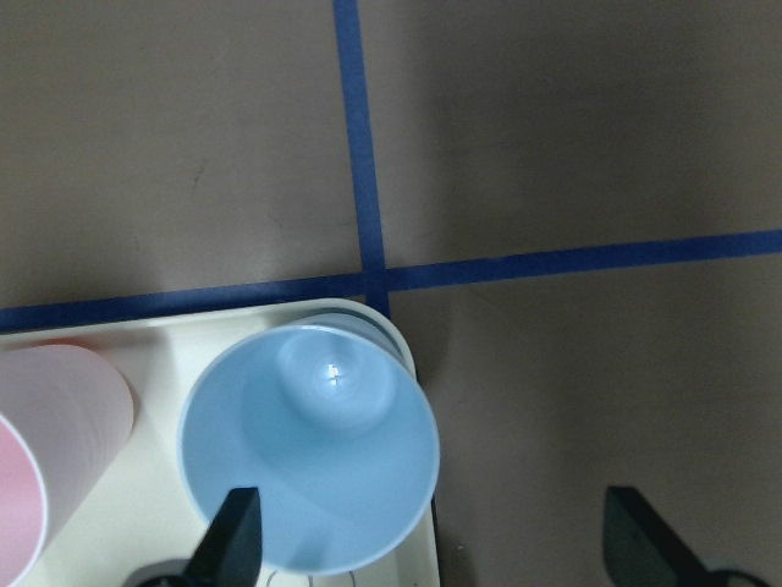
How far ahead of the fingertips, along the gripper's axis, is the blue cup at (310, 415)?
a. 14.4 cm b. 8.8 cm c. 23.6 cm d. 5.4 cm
b.
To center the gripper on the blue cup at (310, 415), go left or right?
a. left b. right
a.
